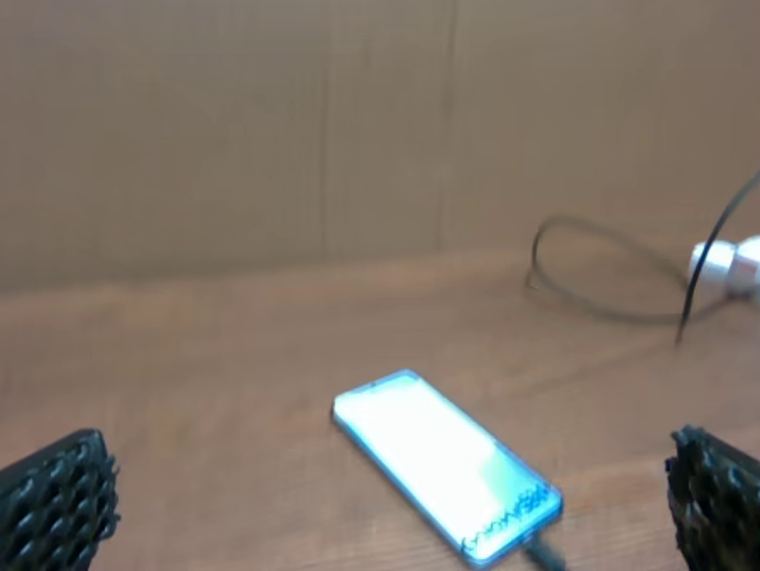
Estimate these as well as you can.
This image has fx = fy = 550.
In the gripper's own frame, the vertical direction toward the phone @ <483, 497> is down.
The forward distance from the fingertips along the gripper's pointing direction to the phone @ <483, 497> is 16.2 cm.
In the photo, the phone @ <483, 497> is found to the right of the gripper.
